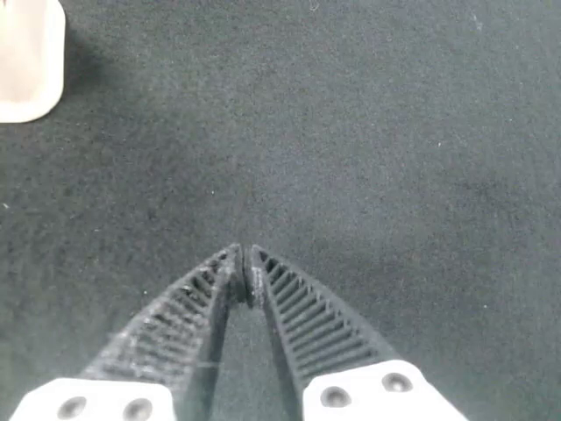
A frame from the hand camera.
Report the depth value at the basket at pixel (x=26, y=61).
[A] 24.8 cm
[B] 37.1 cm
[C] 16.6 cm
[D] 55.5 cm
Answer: C
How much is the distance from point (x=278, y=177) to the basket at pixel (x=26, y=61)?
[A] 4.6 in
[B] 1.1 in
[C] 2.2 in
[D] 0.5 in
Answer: A
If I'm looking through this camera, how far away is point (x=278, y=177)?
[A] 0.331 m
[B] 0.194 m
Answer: B
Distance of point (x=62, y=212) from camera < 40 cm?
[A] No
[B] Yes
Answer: B
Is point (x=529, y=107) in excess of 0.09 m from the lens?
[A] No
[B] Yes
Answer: B
